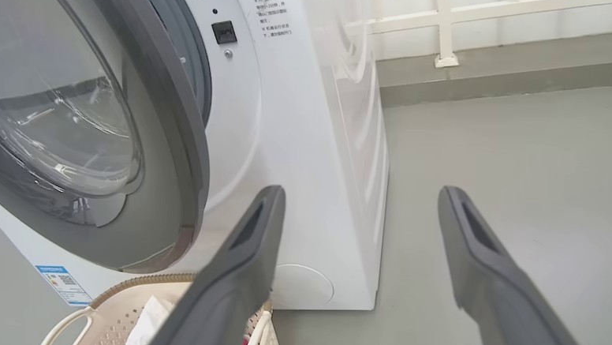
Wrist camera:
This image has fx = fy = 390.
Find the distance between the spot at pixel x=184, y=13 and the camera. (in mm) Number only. 418
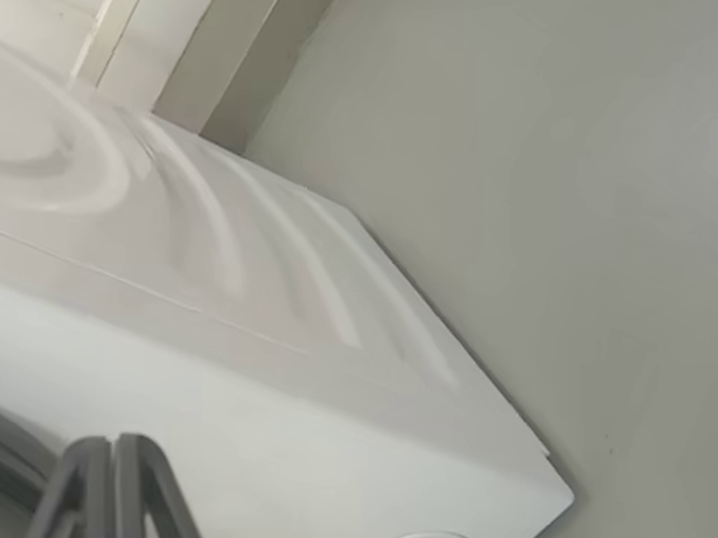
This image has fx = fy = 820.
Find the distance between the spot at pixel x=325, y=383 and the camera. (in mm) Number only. 483
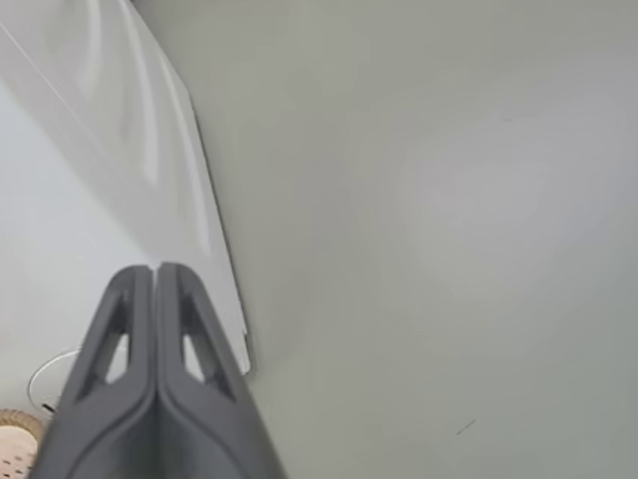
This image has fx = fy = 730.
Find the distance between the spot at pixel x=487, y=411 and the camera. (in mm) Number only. 547
